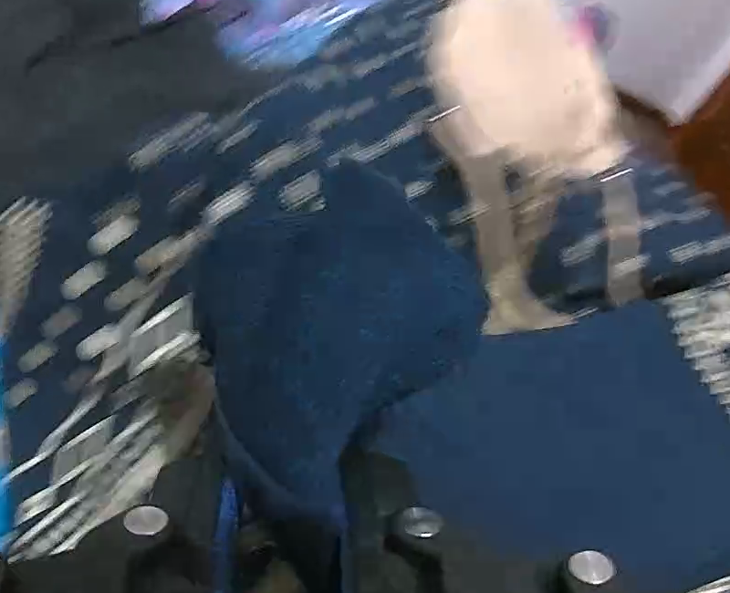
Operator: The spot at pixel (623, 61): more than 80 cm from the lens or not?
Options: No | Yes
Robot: Yes
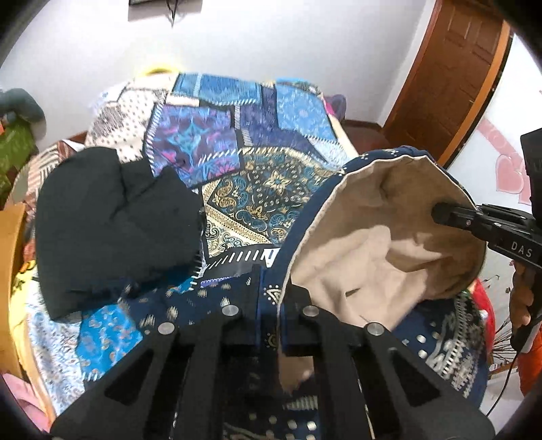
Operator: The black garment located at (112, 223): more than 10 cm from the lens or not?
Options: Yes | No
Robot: Yes
